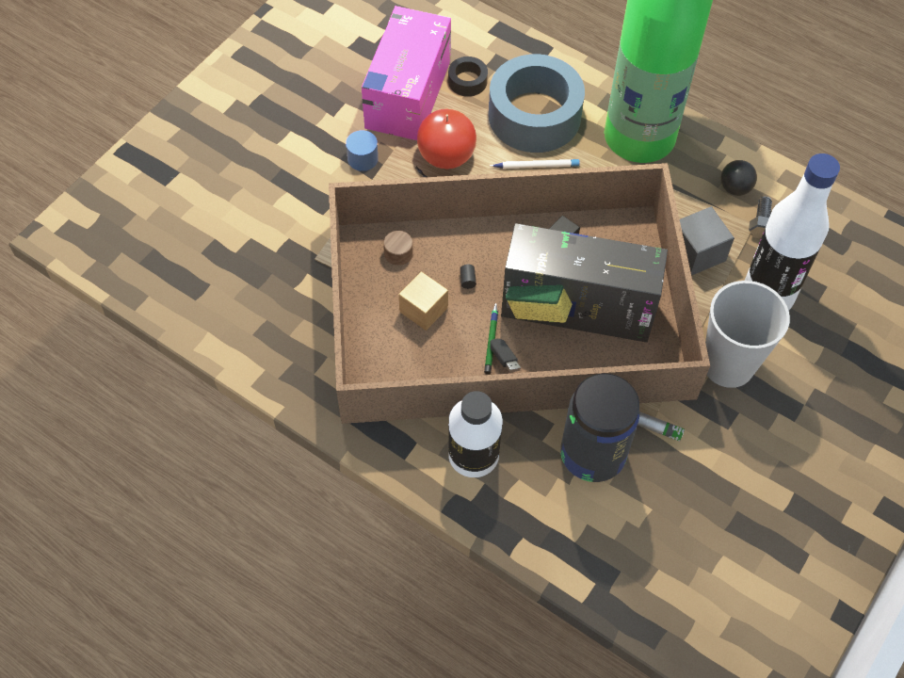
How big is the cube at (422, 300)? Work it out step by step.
Actual size ≈ 5.0 cm
Edge pixels: (407, 316), (439, 284)
Size in the image = √((439 - 407)² + (316 - 284)²) = 45 px
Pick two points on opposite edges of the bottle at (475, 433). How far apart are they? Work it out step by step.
Actual size ≈ 5.1 cm
Edge pixels: (448, 432), (500, 435)
Size in the image = √((500 - 448)² + (435 - 432)²) = 52 px
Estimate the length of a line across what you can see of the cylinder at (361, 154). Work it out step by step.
Actual size ≈ 4.6 cm
Edge pixels: (360, 131), (363, 170)
Size in the image = √((363 - 360)² + (170 - 131)²) = 39 px
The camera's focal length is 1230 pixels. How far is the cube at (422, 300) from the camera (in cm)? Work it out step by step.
Depth = focal length × actual size / size in the image = 1230 × 5.0 / 45 = 136.7 cm
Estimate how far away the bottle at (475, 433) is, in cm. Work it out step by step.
Depth = focal length × actual size / size in the image = 1230 × 5.1 / 52 = 120.6 cm
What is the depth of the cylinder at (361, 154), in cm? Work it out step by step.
Depth = focal length × actual size / size in the image = 1230 × 4.6 / 39 = 145.1 cm
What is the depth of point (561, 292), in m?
1.28
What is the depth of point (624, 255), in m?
1.28
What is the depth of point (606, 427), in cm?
116.6
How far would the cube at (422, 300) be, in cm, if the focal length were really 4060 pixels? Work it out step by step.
Depth = focal length × actual size / size in the image = 4060 × 5.0 / 45 = 451.1 cm
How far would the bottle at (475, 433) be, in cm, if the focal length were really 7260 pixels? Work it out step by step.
Depth = focal length × actual size / size in the image = 7260 × 5.1 / 52 = 712.0 cm
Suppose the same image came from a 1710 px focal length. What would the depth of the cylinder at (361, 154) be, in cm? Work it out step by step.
Depth = focal length × actual size / size in the image = 1710 × 4.6 / 39 = 201.7 cm
